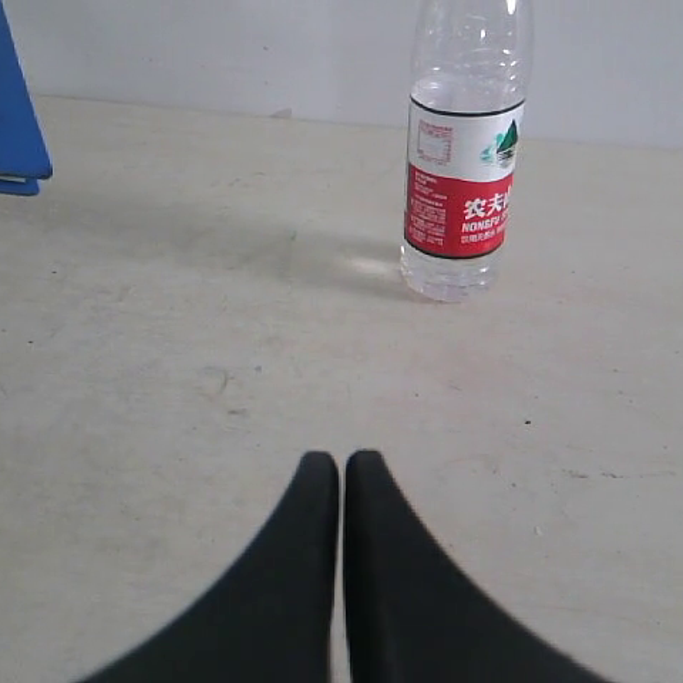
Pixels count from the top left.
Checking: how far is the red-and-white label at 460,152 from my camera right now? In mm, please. 377
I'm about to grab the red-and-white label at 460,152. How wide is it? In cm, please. 6.0
